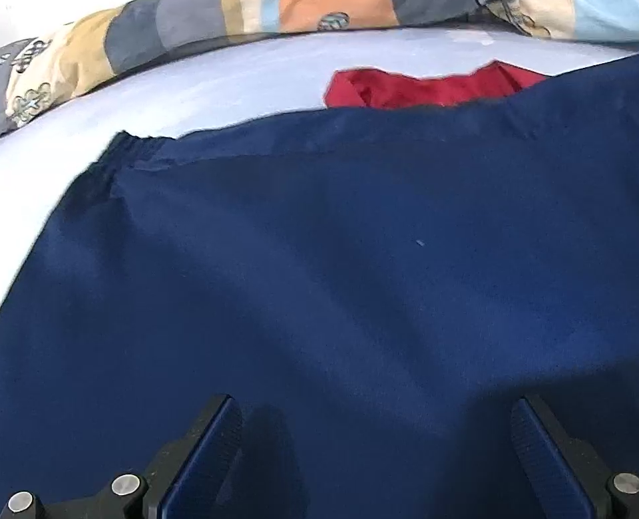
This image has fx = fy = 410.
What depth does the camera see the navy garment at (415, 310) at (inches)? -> roughly 5.2 inches
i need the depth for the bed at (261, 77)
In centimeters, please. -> roughly 44.6 centimeters
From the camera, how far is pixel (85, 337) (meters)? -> roughly 0.158 meters
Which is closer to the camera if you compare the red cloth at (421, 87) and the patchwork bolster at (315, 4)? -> the red cloth
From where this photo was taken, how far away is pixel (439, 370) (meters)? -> roughly 0.119 meters
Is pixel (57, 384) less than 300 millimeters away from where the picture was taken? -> yep
